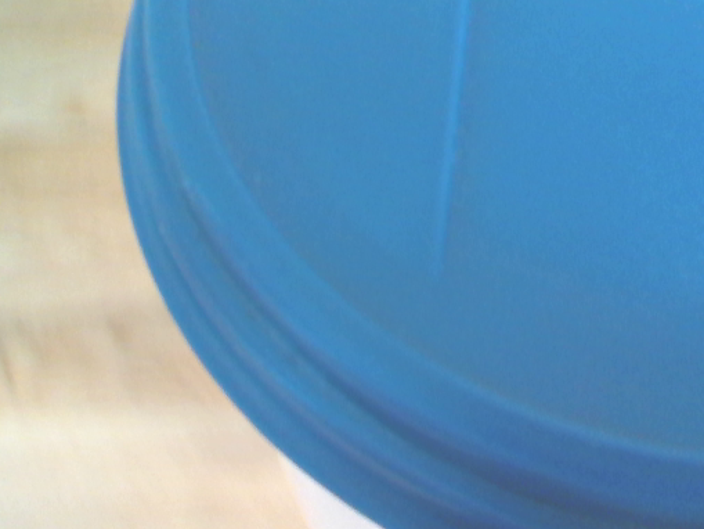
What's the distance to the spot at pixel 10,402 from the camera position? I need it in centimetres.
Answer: 37.3 cm.
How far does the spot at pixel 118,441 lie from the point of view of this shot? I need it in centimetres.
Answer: 36.6 cm.
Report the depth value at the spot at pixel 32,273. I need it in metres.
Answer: 0.388 m.
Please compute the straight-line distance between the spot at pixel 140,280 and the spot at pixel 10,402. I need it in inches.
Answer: 3.0 in.
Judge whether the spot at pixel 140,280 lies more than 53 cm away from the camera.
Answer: No.
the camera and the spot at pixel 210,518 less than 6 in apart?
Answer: No.
